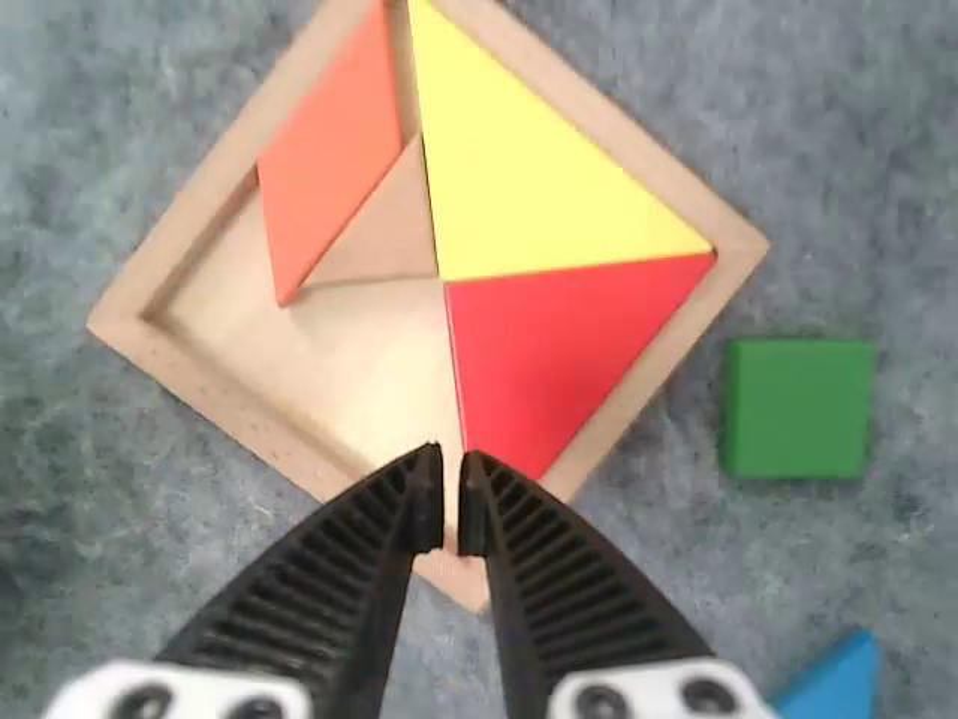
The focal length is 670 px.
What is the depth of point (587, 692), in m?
0.07
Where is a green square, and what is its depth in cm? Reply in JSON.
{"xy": [797, 408], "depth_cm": 17.5}
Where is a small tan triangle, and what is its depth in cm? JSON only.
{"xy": [374, 240], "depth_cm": 16.6}
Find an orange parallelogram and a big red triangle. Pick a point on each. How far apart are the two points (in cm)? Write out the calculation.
Orange parallelogram: at (330, 150), depth ~ 16.3 cm
Big red triangle: at (562, 352), depth ~ 16.9 cm
Offset across the image ~ 7.5 cm
Depth offset = 16.9 - 16.3 = 0.6 cm
Total distance = sqrt(offset across the image**2 + depth offset**2) = sqrt(7.5**2 + 0.6**2) = 7.5 cm
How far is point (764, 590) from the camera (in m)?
0.19
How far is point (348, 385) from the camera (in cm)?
17.3
